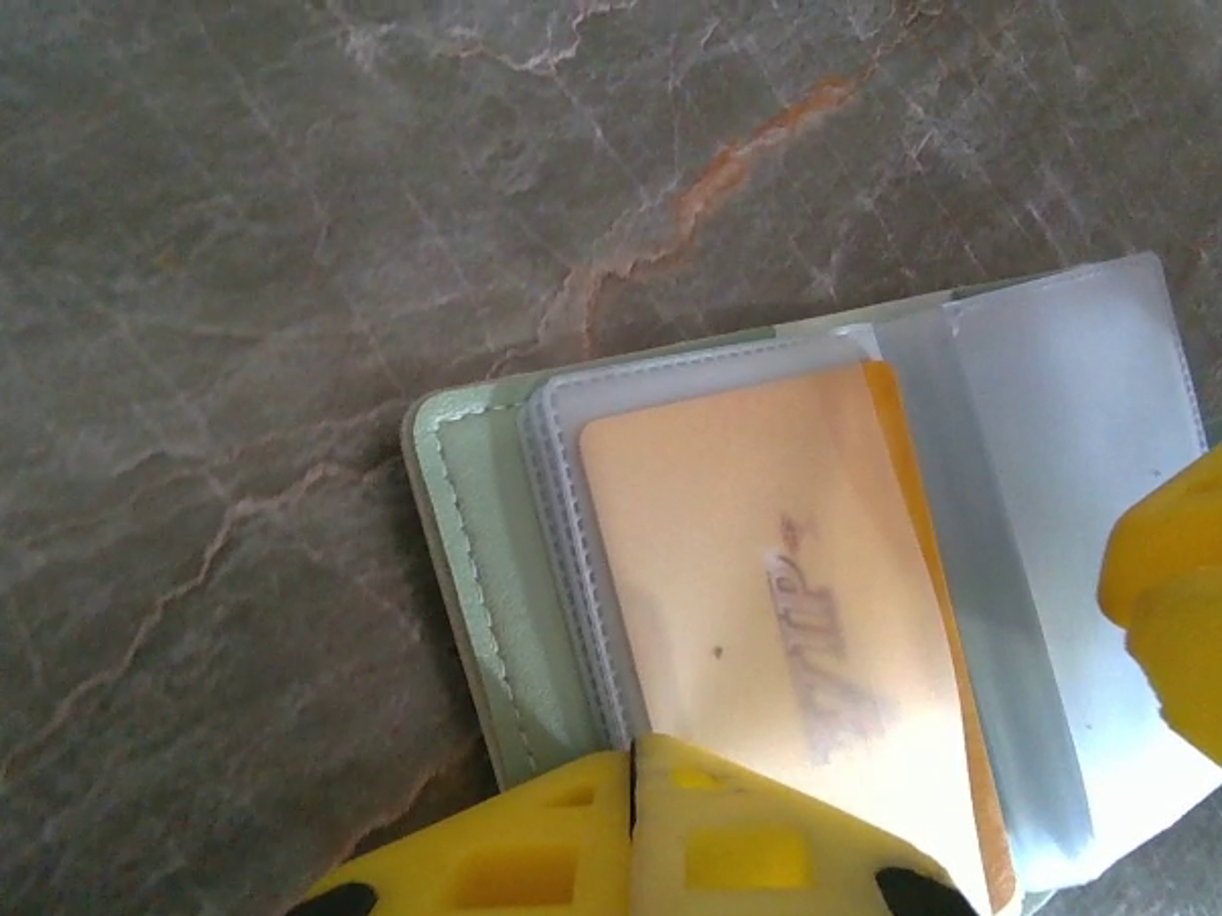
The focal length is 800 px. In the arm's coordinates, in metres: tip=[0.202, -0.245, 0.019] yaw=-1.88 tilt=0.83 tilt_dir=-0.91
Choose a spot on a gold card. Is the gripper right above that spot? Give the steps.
Gold card: at (775, 588)
Going straight down, the gripper lands at: (606, 773)
Offset right in the image ≈ 0.019 m
Offset up in the image ≈ 0.024 m
Image right, in the arm's axes = (cos(yaw), sin(yaw)) = (cos(-1.88), sin(-1.88)) = (-0.304, -0.953)
Image up, in the arm's axes = (-sin(yaw), cos(yaw)) = (0.953, -0.304)
Move = offset right × image right + offset up × image up = 0.019 × (-0.304, -0.953) + 0.024 × (0.953, -0.304) = (0.017, -0.025) m
New position = tip + move = (0.202, -0.245) + (0.017, -0.025) = (0.219, -0.270) m
Distance to move = √(0.017² + (-0.025)²) = 0.030 m
Lined up (within 0.02 m)? 0.030 ≥ 0.02, so no
